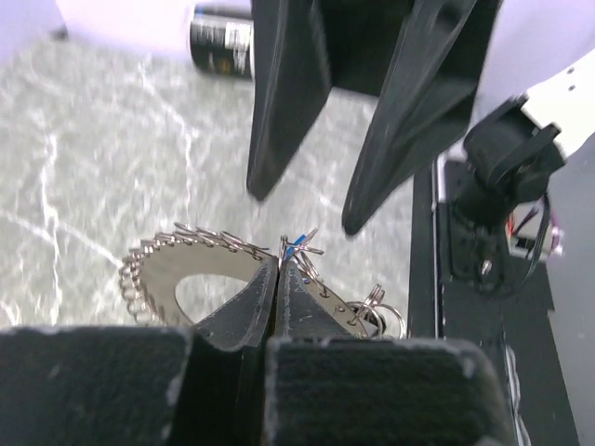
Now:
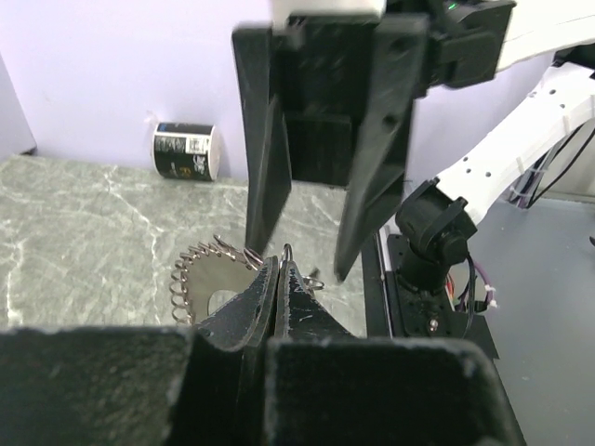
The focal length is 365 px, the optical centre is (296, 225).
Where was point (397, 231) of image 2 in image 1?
[460, 158]
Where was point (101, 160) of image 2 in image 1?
[134, 47]
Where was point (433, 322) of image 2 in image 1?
[486, 264]
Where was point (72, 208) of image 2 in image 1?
[105, 102]
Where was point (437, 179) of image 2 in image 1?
[524, 98]
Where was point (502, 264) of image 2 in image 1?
[577, 205]
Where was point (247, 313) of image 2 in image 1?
on the gripper
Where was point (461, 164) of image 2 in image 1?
[563, 78]
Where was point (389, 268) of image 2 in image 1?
[442, 199]
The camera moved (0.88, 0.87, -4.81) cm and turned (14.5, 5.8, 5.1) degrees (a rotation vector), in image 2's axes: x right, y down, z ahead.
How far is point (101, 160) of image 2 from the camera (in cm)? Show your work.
Match in image 1: (134, 47)
Lens distortion: small
With the camera's turn undone = (134, 47) rotated by (-14.5, -5.8, -5.1) degrees = (92, 160)
Disparity in x = 92 - 101 = -9 px, too small to triangulate
Estimated depth ≈ 78.0 cm
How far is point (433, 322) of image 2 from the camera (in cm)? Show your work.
Match in image 1: (486, 264)
Lens distortion: small
With the camera's turn undone = (486, 264) rotated by (-14.5, -5.8, -5.1) degrees = (457, 342)
Disparity in x = 457 - 433 = 24 px
Pixels from centre = 457 - 296 = 161 px
Depth = (focal length * move right - pixels from centre * move ahead) / disparity = (365 * 0.88 - 161 * (-4.81)) / 24 = (321.2 - (-774.41)) / 24 = 1095.61 / 24 = 45.7 cm
